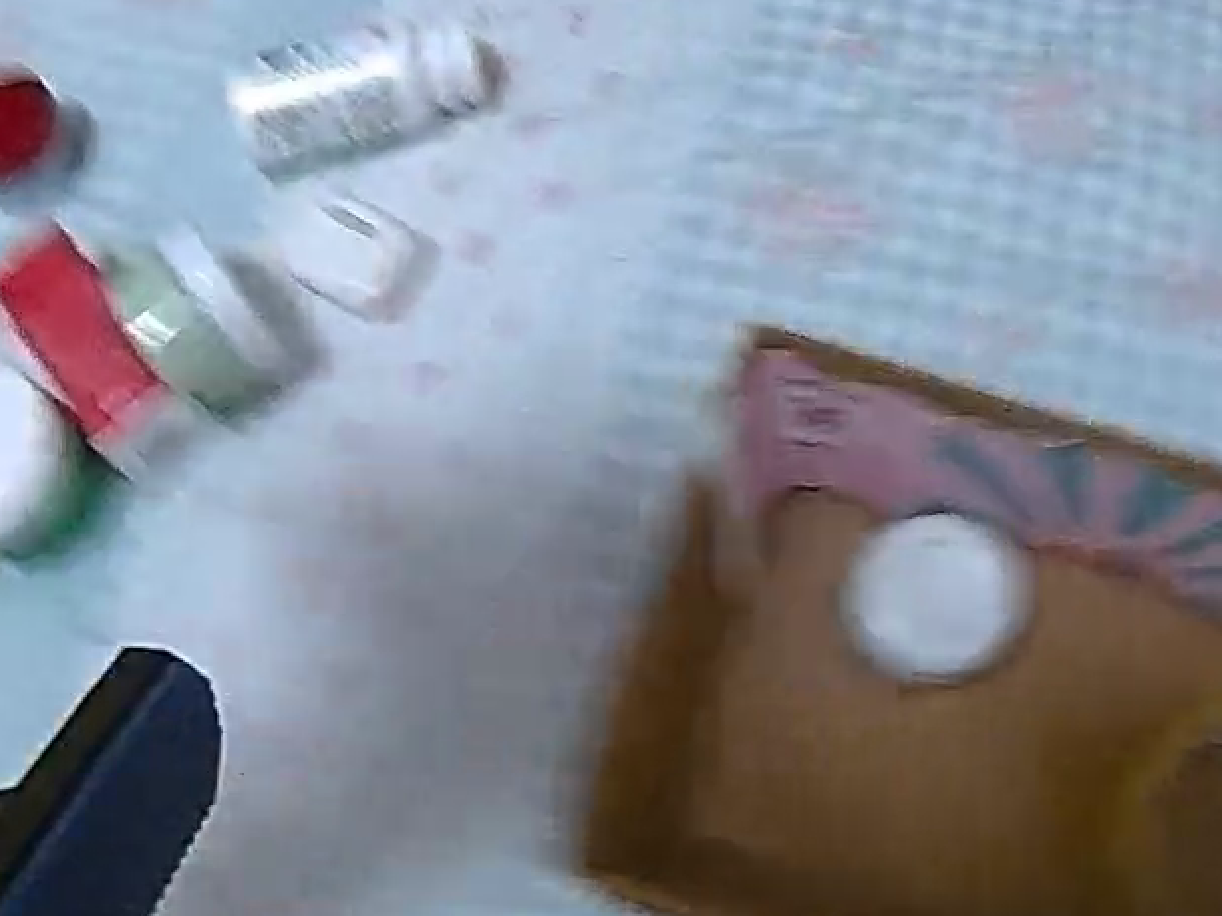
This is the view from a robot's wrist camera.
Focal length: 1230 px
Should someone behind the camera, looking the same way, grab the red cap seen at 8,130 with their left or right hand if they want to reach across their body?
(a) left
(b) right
b
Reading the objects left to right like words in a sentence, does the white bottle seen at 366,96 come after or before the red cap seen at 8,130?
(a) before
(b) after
b
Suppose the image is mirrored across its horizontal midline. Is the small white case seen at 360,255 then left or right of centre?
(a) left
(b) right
a
